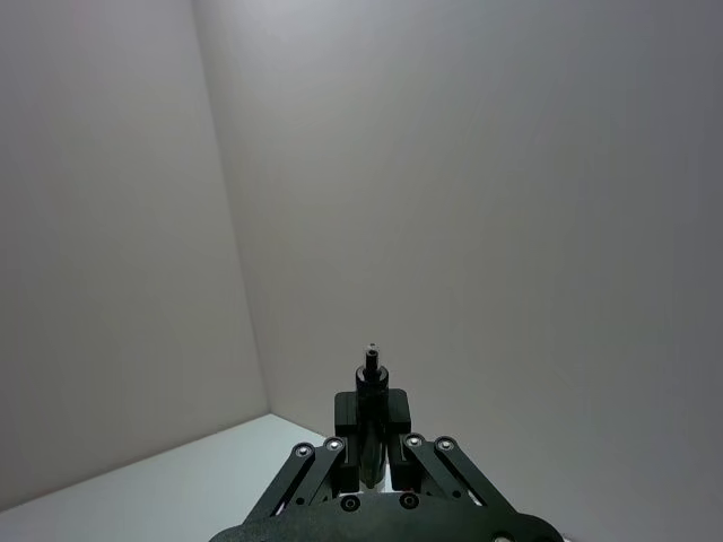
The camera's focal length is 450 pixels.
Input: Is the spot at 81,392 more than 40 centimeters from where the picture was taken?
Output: Yes.
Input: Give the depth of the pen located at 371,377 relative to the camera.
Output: 14.0 centimeters.
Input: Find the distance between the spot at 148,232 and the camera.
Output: 77.3 centimeters.
